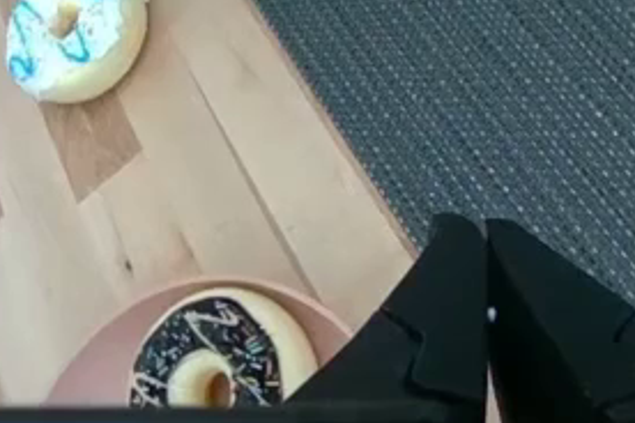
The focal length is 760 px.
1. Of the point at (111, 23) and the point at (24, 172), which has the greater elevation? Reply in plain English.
It's the point at (111, 23).
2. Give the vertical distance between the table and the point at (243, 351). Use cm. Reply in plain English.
Its height is 3.4 cm.
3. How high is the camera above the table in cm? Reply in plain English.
It's 29.6 cm up.
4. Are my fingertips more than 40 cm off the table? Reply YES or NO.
NO
